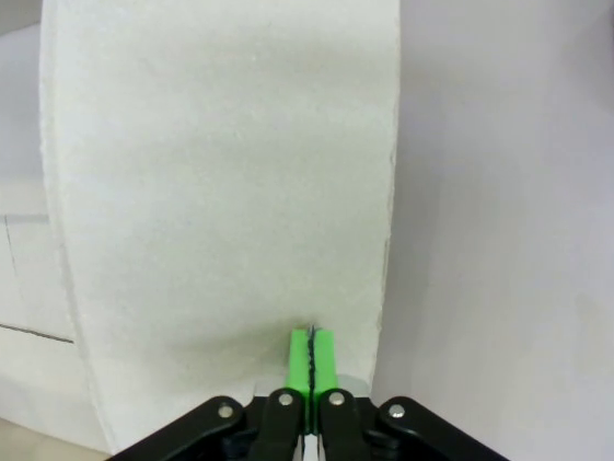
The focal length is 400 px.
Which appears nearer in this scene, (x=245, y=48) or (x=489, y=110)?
(x=245, y=48)

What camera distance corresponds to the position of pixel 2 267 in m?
0.24

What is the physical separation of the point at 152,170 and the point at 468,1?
17.2cm

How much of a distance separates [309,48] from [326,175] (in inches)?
1.72

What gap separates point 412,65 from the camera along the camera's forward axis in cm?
18.2

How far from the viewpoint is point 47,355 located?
26.2 centimetres

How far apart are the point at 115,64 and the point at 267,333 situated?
0.12 meters

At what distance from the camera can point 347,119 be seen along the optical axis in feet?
0.43

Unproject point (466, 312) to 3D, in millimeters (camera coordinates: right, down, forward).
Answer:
(92, 46, 213)

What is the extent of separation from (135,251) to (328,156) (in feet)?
0.26

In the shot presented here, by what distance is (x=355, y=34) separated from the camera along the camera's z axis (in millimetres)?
122

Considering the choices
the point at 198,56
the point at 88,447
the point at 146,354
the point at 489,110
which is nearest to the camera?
the point at 198,56

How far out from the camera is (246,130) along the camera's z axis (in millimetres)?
130

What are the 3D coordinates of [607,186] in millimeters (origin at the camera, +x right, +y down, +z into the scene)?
(177, -27, 186)

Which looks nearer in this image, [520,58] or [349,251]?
[349,251]

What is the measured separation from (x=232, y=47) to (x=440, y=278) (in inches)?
6.17

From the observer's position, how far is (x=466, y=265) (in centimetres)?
20.5

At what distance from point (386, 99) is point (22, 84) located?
220 mm

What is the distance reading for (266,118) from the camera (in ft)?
0.42

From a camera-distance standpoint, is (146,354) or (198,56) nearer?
(198,56)

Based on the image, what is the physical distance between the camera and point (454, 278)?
20.8cm

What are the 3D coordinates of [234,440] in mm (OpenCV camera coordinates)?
(-19, 56, 94)

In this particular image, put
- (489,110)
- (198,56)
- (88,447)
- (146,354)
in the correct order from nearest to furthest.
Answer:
(198,56)
(146,354)
(489,110)
(88,447)
